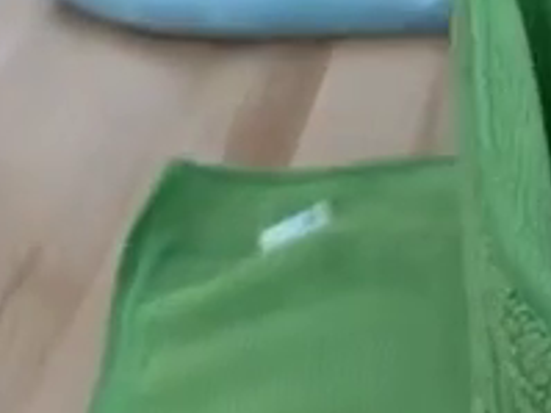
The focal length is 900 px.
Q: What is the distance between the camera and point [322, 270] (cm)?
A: Around 25.1 cm.
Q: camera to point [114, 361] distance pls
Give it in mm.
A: 249 mm, roughly.
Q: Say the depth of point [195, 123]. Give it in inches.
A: Its depth is about 13.3 in.
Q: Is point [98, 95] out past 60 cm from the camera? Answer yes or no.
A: No.
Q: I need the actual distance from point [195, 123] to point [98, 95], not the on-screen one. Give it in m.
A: Roughly 0.050 m in a straight line.
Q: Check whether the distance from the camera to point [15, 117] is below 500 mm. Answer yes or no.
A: Yes.
